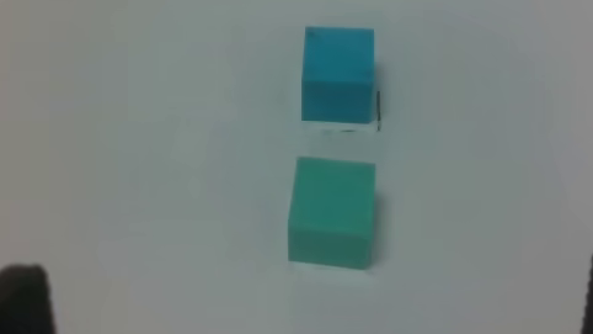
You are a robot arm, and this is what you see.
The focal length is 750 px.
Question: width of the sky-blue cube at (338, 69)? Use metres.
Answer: 0.039 m

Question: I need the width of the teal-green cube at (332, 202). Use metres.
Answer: 0.041 m

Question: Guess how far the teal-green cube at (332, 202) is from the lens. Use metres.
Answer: 0.370 m

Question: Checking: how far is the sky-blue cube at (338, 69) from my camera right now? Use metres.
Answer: 0.417 m

